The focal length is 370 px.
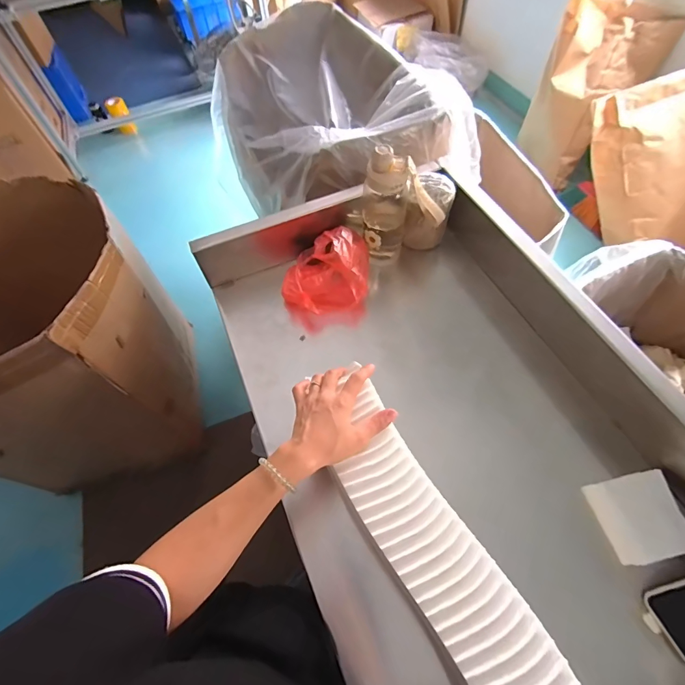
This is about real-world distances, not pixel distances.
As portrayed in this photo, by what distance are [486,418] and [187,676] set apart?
492mm

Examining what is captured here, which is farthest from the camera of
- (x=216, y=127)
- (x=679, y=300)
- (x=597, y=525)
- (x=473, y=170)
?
(x=216, y=127)

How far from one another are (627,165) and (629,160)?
19 mm

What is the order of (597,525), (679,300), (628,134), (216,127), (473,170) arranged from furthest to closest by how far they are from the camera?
(628,134), (216,127), (473,170), (679,300), (597,525)

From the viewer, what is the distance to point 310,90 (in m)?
0.965

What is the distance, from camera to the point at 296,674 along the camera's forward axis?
0.409 meters

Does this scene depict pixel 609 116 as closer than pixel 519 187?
No

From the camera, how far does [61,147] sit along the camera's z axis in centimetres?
208.4

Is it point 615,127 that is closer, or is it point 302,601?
point 302,601

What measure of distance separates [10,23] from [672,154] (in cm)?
296.3

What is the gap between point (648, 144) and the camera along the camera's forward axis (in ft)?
4.847

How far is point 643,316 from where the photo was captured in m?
0.933

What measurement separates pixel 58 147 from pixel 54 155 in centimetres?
5.7

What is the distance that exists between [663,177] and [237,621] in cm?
194.1

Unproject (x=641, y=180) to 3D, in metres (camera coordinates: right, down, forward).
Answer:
(1.176, -0.637, 1.488)

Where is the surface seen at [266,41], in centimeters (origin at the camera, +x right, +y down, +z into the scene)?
(-22.1, -86.9, 107.2)

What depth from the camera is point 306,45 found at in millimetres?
1032

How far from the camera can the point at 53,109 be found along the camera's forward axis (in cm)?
209.0

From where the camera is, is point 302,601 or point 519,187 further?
point 519,187

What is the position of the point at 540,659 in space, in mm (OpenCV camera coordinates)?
(192, 307, 363)

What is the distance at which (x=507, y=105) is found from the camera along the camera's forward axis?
2309 mm

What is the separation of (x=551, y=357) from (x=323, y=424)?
43.6 cm

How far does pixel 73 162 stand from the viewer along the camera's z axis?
2.191 meters
